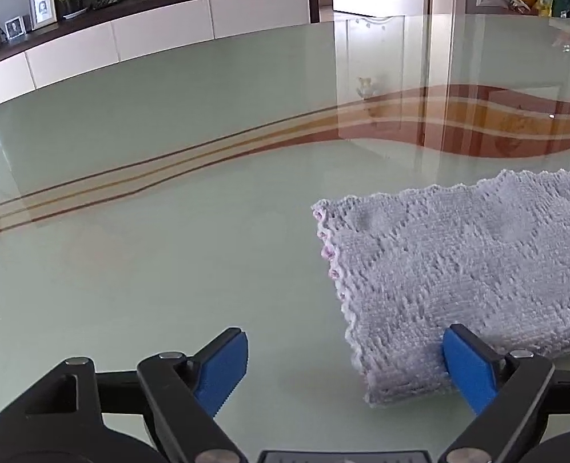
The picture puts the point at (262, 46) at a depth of 490 millimetres.
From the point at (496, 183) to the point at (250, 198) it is 138 millimetres.
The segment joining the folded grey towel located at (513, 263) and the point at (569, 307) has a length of 34 millimetres.
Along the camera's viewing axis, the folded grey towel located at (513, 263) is 167 millimetres out.
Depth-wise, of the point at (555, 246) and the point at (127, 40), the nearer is the point at (555, 246).
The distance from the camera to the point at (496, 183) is 206 millimetres.
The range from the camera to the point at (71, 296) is 203 millimetres.
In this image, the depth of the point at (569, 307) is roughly 140 millimetres.
